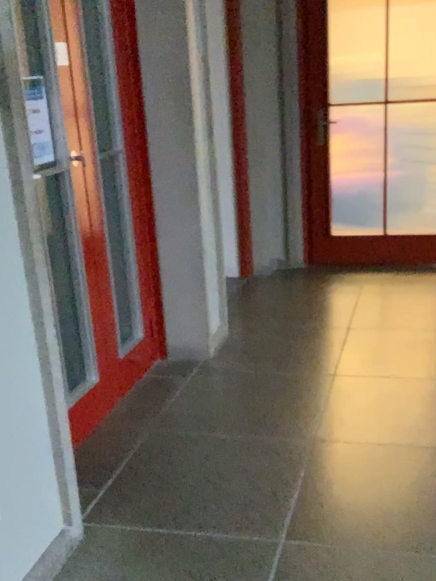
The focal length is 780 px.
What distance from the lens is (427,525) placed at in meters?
2.39

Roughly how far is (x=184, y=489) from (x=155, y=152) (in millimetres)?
1638

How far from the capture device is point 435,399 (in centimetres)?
327

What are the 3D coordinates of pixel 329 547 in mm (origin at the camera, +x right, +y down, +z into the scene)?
(341, 785, 2317)

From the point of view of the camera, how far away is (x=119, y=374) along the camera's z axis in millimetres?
3460

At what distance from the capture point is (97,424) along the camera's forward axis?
3239 mm

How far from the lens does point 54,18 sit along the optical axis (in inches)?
114

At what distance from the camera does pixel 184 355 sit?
3.93 meters

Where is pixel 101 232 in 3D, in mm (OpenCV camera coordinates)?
(-499, -248, 3378)

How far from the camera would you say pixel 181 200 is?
3.75 meters

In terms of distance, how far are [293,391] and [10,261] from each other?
1682 millimetres

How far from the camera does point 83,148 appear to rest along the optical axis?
10.3 ft

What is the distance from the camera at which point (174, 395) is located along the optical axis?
3.51 m

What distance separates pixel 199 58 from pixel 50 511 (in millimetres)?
2281

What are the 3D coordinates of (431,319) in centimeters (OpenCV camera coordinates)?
(119, 16, 428)
